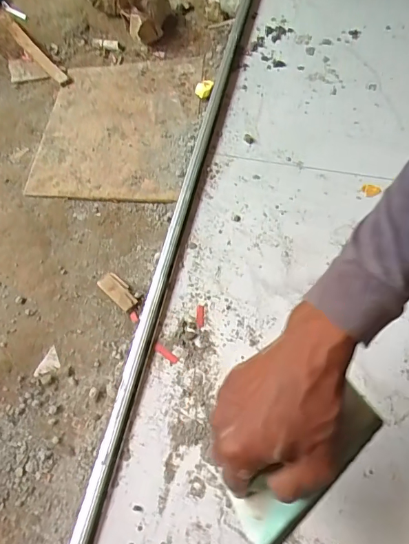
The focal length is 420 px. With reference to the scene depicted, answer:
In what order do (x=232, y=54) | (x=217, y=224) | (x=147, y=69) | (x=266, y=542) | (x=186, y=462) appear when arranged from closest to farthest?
(x=266, y=542) → (x=186, y=462) → (x=217, y=224) → (x=232, y=54) → (x=147, y=69)

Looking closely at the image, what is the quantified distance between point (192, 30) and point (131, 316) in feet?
2.348

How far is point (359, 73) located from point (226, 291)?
555 mm

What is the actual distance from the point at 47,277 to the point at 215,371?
1.089 ft

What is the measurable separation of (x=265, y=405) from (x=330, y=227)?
402mm

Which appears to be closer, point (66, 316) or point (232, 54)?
point (66, 316)

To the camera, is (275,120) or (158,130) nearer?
(275,120)

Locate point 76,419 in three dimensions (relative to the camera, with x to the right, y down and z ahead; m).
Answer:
(-0.178, 0.205, 0.588)

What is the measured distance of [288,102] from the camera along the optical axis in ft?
2.563

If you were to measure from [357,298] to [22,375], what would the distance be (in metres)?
0.515

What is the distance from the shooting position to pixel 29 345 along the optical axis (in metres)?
0.633

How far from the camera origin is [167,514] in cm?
46.4

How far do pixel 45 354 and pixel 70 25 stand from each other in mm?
812

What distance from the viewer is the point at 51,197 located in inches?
29.89

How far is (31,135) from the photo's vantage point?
84.5 centimetres

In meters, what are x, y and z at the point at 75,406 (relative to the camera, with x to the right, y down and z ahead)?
(-0.183, 0.190, 0.597)

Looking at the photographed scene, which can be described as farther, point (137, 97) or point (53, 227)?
point (137, 97)

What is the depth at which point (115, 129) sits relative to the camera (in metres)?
0.833

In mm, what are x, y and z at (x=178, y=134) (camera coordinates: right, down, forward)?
(-51, -270, 814)

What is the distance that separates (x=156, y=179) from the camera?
2.502 ft

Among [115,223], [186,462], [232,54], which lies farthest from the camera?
[232,54]

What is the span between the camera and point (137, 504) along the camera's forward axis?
46.9cm

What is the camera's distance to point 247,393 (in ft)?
1.007
